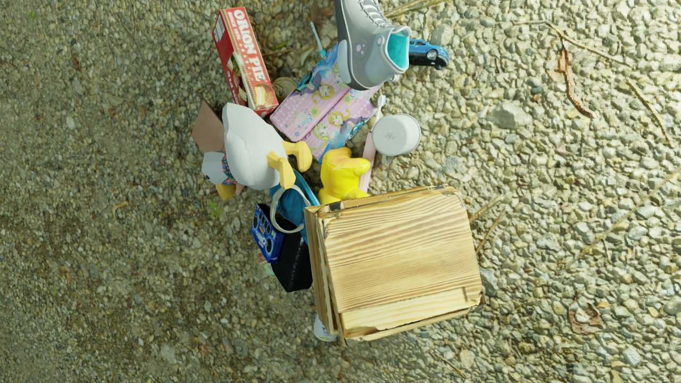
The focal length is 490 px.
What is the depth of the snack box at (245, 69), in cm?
109.0
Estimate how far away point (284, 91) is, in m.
1.07
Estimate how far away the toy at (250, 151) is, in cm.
105.8
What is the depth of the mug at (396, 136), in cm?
98.5
